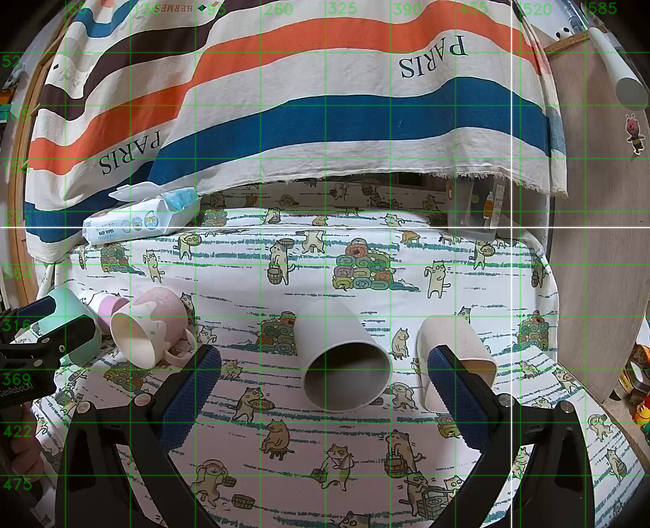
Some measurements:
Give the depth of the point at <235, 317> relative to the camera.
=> 31.9 cm
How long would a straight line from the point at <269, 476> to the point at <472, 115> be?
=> 37.9 cm
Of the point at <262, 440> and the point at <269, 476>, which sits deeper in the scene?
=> the point at <262, 440>
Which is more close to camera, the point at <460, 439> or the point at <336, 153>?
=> the point at <460, 439>
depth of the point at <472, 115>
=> 18.9 cm
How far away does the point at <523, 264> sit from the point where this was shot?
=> 28.5 cm
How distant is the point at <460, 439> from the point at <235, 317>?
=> 30.3 cm
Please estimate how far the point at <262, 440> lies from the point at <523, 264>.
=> 40.0 cm
